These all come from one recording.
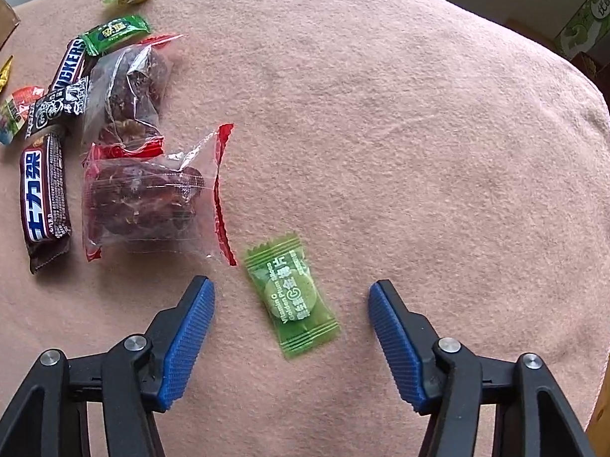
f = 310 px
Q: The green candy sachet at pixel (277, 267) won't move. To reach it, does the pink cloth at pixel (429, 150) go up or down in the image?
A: down
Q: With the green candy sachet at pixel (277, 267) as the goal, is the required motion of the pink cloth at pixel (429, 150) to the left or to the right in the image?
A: left
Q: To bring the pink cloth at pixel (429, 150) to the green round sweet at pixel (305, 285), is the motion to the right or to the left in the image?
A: left
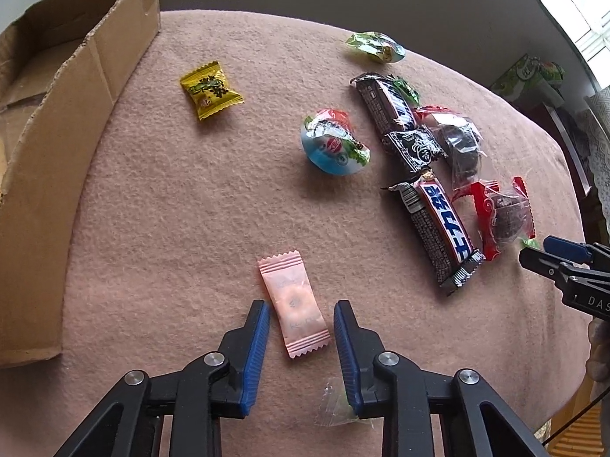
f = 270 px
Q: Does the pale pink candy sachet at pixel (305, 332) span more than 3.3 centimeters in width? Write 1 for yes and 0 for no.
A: 0
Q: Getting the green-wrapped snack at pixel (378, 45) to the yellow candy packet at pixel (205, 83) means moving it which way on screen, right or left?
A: left
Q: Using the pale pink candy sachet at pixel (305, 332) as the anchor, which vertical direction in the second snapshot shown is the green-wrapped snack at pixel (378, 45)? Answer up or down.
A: up
